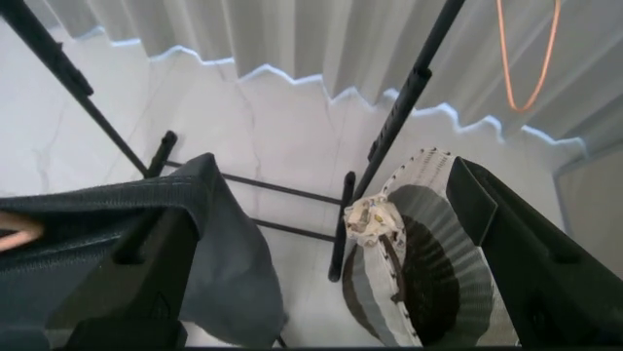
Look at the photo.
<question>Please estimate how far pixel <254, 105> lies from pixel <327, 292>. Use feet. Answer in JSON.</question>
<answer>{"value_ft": 2.6}</answer>
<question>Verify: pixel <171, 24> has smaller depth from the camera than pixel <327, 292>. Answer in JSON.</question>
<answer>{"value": false}</answer>
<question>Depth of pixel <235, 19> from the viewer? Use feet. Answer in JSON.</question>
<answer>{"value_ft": 3.8}</answer>
